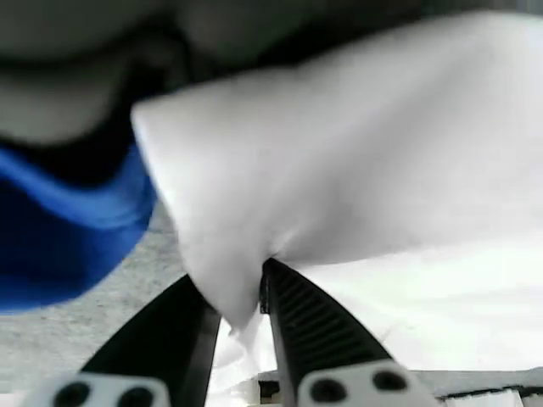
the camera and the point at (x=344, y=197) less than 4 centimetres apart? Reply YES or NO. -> NO
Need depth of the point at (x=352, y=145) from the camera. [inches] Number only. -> 3.4
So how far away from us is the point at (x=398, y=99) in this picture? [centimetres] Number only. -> 7.6
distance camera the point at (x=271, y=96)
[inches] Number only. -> 2.9
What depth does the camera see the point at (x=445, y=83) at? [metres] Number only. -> 0.073
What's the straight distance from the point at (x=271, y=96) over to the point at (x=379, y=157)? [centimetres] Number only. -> 3.1
